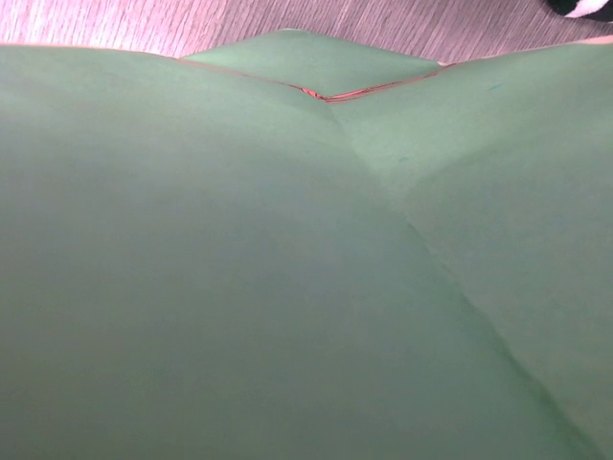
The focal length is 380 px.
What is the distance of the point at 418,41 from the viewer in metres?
0.236

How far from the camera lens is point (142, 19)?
20.3cm

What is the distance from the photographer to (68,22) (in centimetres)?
19.7

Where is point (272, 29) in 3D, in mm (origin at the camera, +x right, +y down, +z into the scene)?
(-21, -117, 217)

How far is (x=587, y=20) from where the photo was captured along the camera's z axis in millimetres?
252

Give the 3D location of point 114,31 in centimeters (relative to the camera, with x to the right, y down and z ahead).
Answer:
(-10.6, -10.8, 20.3)

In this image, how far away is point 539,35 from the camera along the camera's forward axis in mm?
249

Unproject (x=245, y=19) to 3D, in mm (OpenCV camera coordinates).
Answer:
(-36, -120, 213)

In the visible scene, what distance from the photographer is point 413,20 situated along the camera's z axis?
230mm

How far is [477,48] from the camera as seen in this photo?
0.245 meters

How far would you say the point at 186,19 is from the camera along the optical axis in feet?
0.680

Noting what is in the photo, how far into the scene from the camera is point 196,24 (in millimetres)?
209
